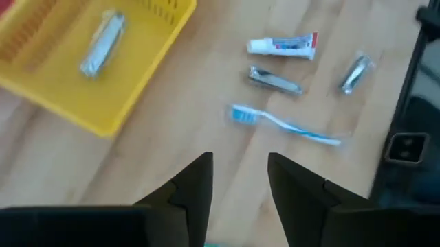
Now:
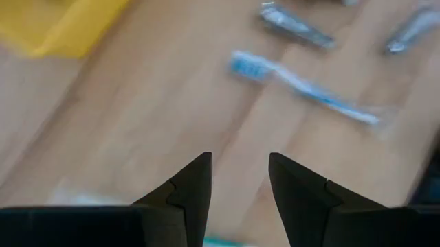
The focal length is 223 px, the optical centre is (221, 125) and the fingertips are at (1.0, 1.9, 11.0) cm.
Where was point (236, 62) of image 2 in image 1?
[234, 112]
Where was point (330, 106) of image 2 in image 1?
[305, 137]
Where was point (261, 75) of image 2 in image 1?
[254, 120]
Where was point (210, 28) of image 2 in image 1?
[211, 88]
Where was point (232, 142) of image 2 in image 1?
[235, 173]
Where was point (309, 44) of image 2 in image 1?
[285, 92]
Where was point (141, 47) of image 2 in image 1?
[163, 110]
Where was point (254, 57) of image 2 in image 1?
[247, 107]
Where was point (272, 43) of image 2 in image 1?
[257, 94]
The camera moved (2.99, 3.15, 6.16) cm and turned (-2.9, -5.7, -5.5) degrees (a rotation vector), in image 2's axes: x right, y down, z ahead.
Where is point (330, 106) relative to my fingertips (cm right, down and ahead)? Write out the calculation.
In image 1: (305, 137)
Lens distortion: small
Corrected for the turn = (305, 137) rotated by (2.9, 5.7, 5.5) degrees = (330, 135)
Parallax in y = 135 - 106 = 29 px
Pixels from centre = 135 - 125 = 10 px
Depth = (focal length · move down - pixels from centre · move ahead) / parallax = (223 · 3.15 - 10 · 6.16) / 29 = (702.45 - 61.6) / 29 = 640.85 / 29 = 22.1 cm
Right of the camera = (x - centre x) · depth / focal length = (330 - 221) · 22.1 / 223 = 10.8 cm
Down from the camera = (y - centre y) · depth / focal length = (106 - 125) · 22.1 / 223 = -1.9 cm
From the fingertips = (right, down, depth) - fingertips = (10.8, -1.9, 22.1) - (1.0, 1.9, 11.0) = (9.8, -3.8, 11.1) cm
If I closed now, would that point be between the fingertips? no
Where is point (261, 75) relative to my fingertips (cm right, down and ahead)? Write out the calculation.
In image 1: (254, 120)
Lens distortion: small
Corrected for the turn = (254, 120) rotated by (2.9, 5.7, 5.5) degrees = (278, 113)
Parallax in y = 113 - 75 = 38 px
Pixels from centre = 113 - 125 = -12 px
Depth = (focal length · move down - pixels from centre · move ahead) / parallax = (223 · 3.15 - (-12) · 6.16) / 38 = (702.45 - (-73.92)) / 38 = 776.37 / 38 = 20.4 cm
Right of the camera = (x - centre x) · depth / focal length = (261 - 221) · 20.4 / 223 = 3.7 cm
Down from the camera = (y - centre y) · depth / focal length = (75 - 125) · 20.4 / 223 = -4.6 cm
From the fingertips = (right, down, depth) - fingertips = (3.7, -4.6, 20.4) - (1.0, 1.9, 11.0) = (2.7, -6.5, 9.4) cm
If I closed now, would that point be between the fingertips? no
